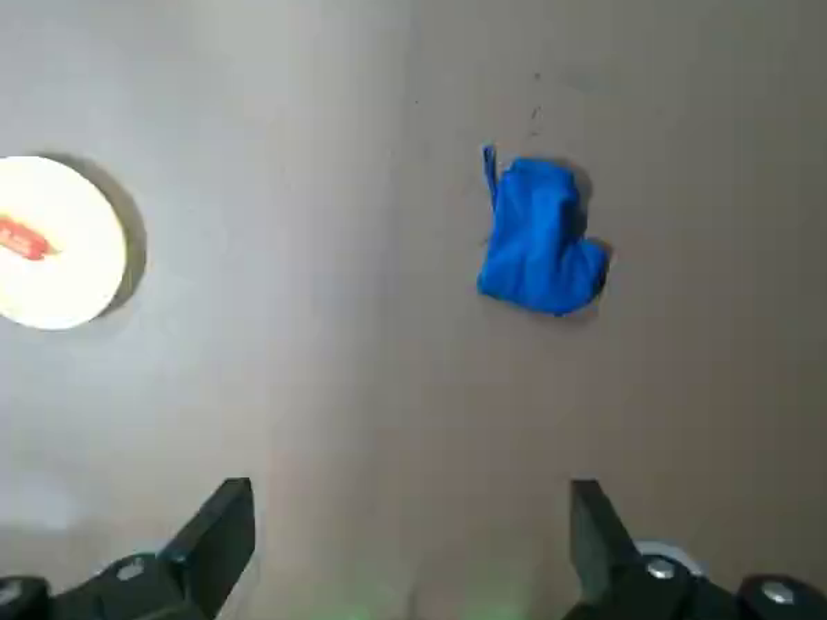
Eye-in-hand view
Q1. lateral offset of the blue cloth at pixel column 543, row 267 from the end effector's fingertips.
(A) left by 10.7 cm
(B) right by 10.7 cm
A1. B

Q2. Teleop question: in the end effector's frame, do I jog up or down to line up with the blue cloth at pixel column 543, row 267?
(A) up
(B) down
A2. A

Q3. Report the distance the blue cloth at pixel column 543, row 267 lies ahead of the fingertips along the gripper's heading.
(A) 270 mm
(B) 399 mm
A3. B

